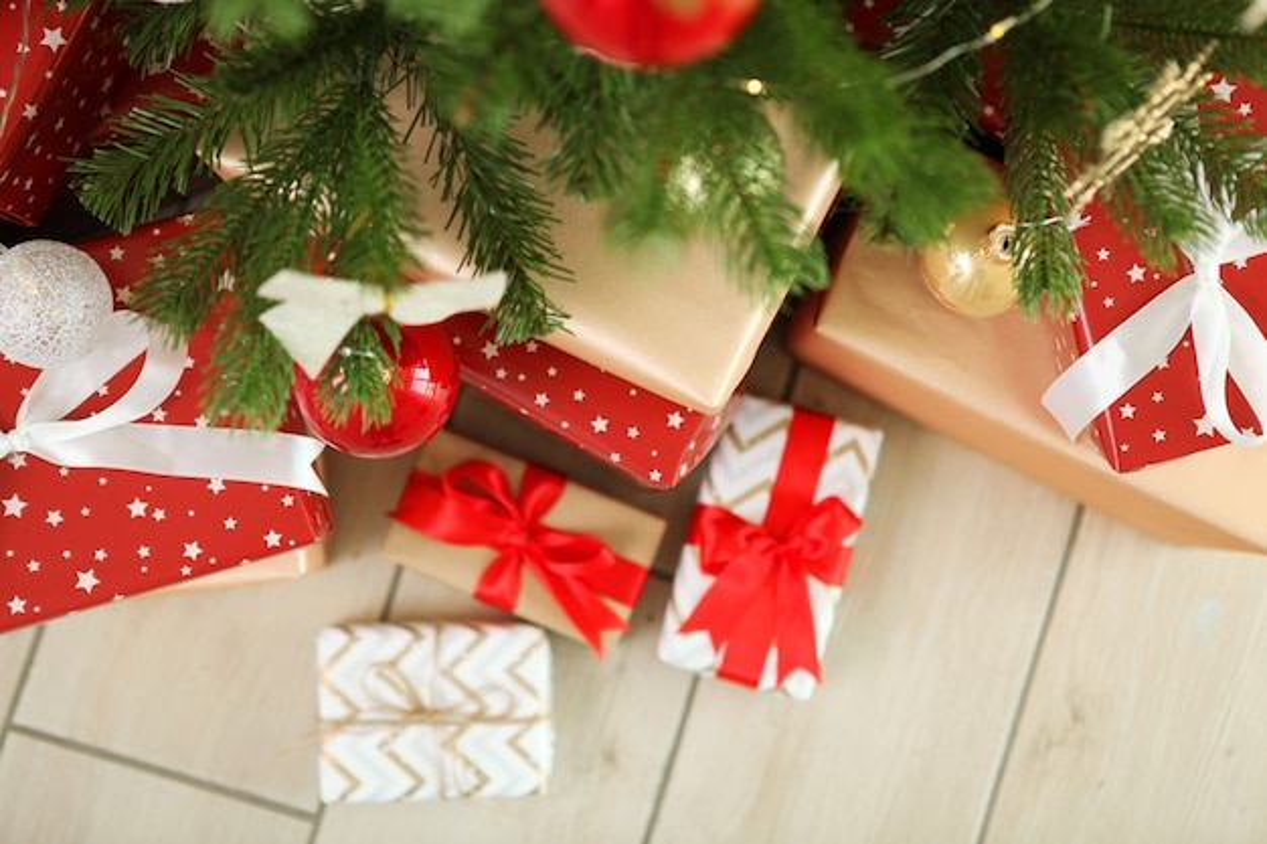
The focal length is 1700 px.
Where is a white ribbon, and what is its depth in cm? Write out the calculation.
Location: (353, 302)
Edge pixels: (260, 320), (504, 290)
Apparent size = √((504 − 260)² + (320 − 290)²) = 246 px
Physical size ≈ 10.4 cm
Depth = focal length × physical size ÷ apparent size = 1700 × 10.4 ÷ 246 = 71.9 cm
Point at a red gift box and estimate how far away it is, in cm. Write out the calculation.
Location: (587, 405)
Edge pixels: (446, 326), (703, 458)
Apparent size = √((703 − 446)² + (458 − 326)²) = 289 px
Physical size ≈ 16.3 cm
Depth = focal length × physical size ÷ apparent size = 1700 × 16.3 ÷ 289 = 95.9 cm
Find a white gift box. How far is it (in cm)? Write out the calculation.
Location: (751, 502)
Edge pixels: (711, 672), (804, 413)
Apparent size = √((804 − 711)² + (672 − 413)²) = 275 px
Physical size ≈ 17.7 cm
Depth = focal length × physical size ÷ apparent size = 1700 × 17.7 ÷ 275 = 109.4 cm
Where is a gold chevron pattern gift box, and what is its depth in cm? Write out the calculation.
Location: (770, 547)
Edge pixels: (729, 677), (810, 413)
Apparent size = √((810 − 729)² + (677 − 413)²) = 276 px
Physical size ≈ 17.7 cm
Depth = focal length × physical size ÷ apparent size = 1700 × 17.7 ÷ 276 = 109.0 cm
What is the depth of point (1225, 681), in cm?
115.1
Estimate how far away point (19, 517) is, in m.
0.98
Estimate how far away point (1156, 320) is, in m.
0.91
